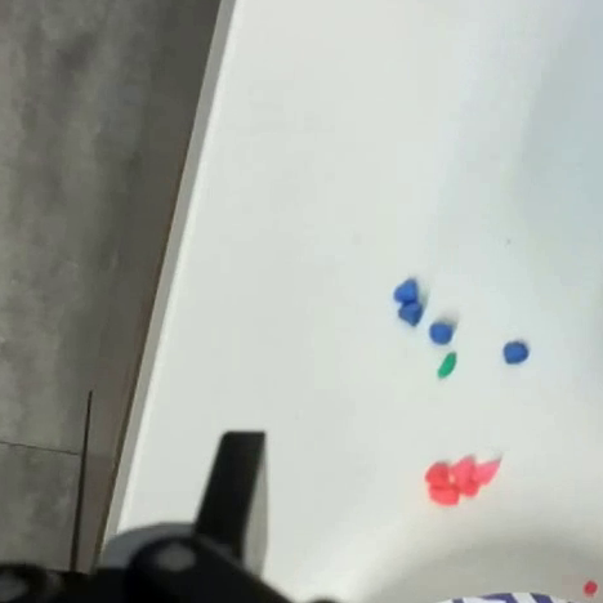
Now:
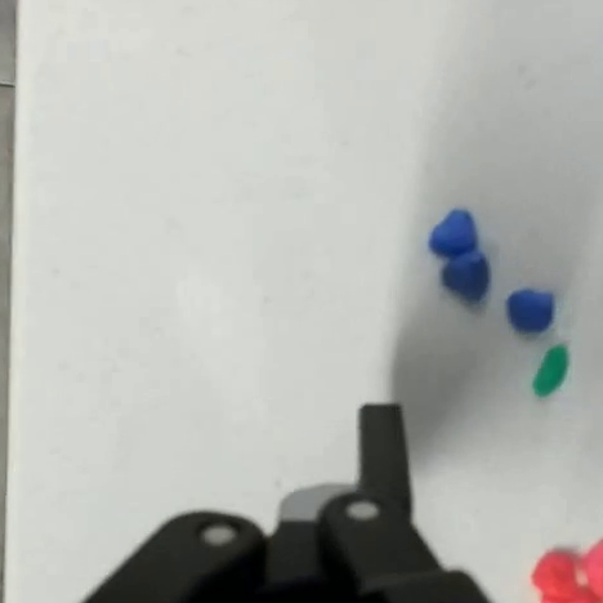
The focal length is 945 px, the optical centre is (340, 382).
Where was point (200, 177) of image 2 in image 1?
[281, 252]
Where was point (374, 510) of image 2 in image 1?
on the gripper
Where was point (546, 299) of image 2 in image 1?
[450, 328]
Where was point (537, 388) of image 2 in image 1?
[440, 373]
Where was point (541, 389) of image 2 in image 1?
[441, 374]
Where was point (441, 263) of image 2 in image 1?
[398, 305]
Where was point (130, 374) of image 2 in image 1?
[226, 352]
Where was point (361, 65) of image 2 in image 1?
[371, 204]
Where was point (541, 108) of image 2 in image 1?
[456, 233]
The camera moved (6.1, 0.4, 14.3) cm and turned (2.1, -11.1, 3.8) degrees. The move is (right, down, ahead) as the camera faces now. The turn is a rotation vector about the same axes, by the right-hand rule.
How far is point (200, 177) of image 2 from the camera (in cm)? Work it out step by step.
In image 1: (281, 252)
Lens distortion: small
Without the rotation = (281, 252) rotated by (-2.1, 11.1, -3.8) degrees = (457, 285)
Parallax in x = 457 - 200 = 257 px
Pixels from centre = 457 - 340 = 117 px
Depth = (focal length * move right - pixels from centre * move ahead) / parallax = (945 * 6.1 - 117 * 14.3) / 257 = (5764.5 - 1673.1) / 257 = 4091.4 / 257 = 15.9 cm
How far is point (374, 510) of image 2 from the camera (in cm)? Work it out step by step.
In image 1: it moves with the camera, so can't triangulate
Depth ≈ 12.5 cm
